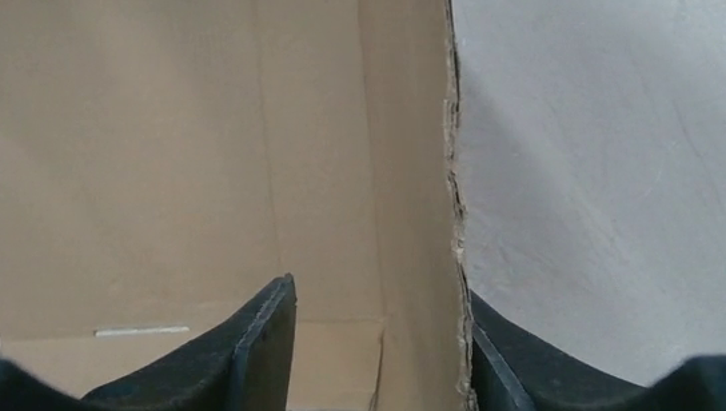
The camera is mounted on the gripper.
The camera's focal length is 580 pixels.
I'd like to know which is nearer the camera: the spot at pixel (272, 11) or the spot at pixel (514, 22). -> spot at pixel (272, 11)
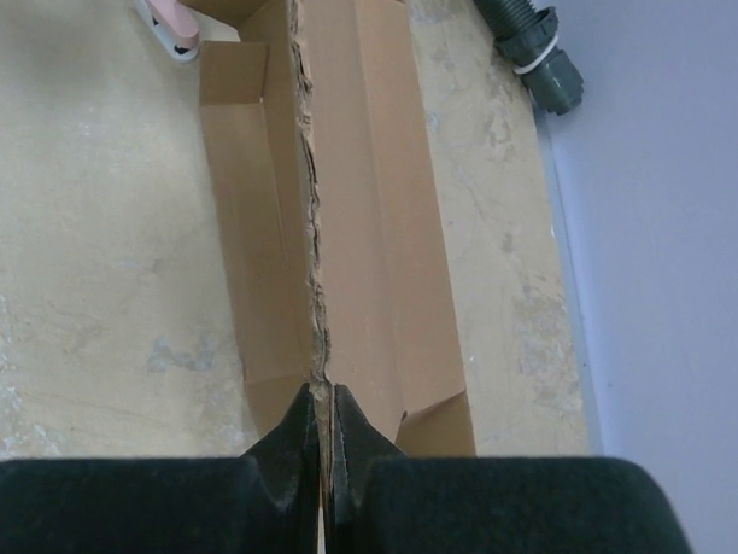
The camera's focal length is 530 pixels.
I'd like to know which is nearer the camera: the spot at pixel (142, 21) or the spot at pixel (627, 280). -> spot at pixel (142, 21)
